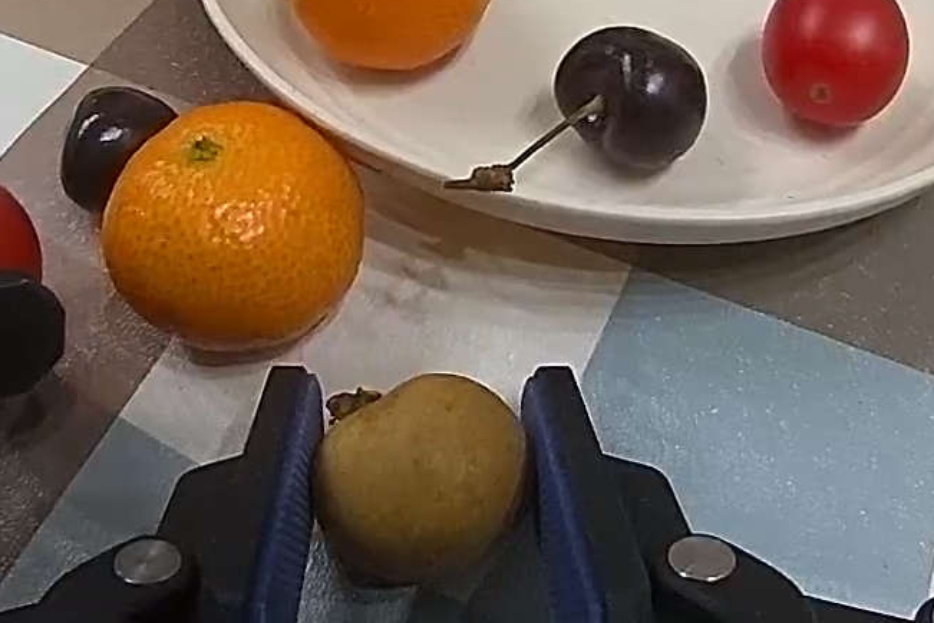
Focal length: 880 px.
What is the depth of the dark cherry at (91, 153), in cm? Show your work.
Actual size ~ 2.3 cm
Edges: (63, 189), (142, 92)
Apparent size = sqrt((142 - 63)**2 + (189 - 92)**2) = 125 px
Distance from the camera = focal length * actual size / apparent size = 880 * 2.3 / 125 = 16.2 cm
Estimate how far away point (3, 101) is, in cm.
19.3
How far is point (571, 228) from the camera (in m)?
0.13
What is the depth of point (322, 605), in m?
0.12
